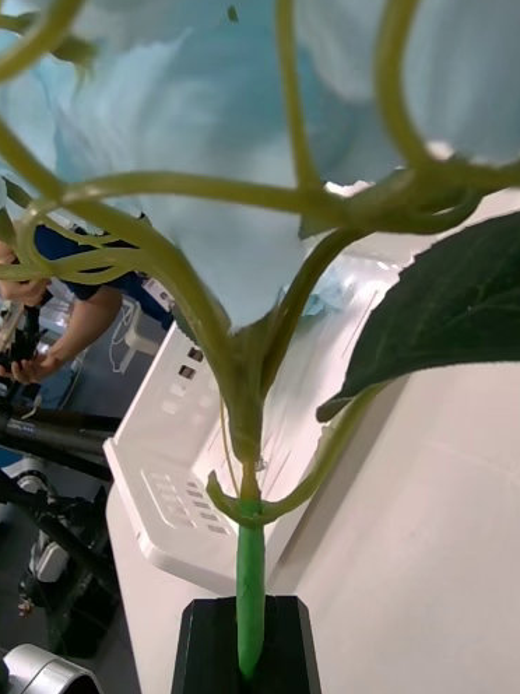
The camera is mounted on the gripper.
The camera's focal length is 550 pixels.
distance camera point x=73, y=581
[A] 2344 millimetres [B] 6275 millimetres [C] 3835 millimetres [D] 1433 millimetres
[A]
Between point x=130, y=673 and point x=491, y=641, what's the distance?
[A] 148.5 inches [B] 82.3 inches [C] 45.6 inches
[B]
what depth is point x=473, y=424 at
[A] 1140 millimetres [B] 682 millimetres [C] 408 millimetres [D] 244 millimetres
[C]
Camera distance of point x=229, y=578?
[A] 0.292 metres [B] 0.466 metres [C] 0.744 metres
[B]
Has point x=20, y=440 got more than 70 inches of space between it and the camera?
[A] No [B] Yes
[A]
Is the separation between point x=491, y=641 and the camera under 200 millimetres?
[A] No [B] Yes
[A]
